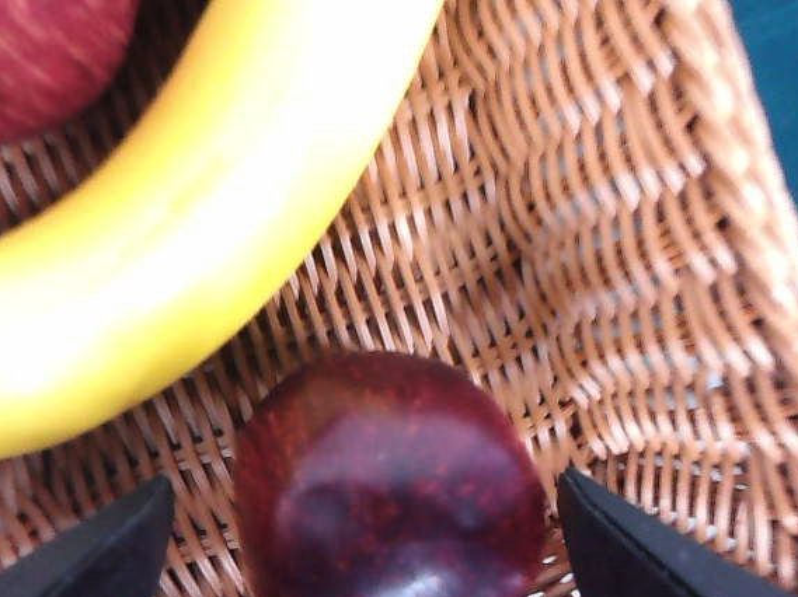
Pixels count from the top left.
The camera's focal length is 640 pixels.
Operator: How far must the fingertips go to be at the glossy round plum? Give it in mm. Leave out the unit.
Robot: 19
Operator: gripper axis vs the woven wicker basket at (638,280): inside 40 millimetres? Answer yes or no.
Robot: no
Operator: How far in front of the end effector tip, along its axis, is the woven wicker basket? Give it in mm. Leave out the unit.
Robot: 32
